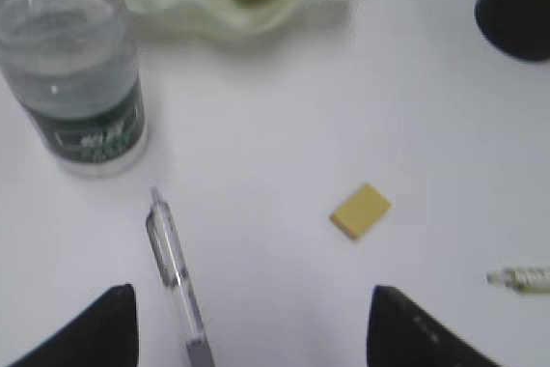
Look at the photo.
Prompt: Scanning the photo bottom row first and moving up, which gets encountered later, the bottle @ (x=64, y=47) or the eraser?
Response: The bottle

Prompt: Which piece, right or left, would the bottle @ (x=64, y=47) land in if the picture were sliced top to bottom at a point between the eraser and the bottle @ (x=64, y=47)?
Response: Left

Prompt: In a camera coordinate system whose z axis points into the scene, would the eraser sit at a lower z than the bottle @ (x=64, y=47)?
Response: No

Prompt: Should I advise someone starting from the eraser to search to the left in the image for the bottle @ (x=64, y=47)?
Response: Yes

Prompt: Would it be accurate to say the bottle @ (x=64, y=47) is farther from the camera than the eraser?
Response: No

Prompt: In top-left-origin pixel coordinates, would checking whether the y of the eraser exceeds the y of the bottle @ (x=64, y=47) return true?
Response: Yes

